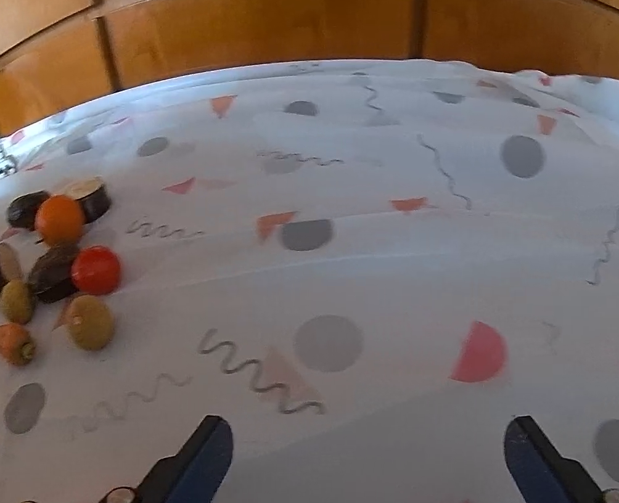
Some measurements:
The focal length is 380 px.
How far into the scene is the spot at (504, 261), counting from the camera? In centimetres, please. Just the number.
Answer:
19.1
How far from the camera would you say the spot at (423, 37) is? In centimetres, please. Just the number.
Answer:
40.4
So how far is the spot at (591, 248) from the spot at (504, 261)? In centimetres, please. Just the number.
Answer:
6.9
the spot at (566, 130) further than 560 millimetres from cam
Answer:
No
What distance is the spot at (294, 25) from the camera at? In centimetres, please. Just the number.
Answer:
40.0
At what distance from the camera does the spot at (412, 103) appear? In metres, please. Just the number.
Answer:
0.313
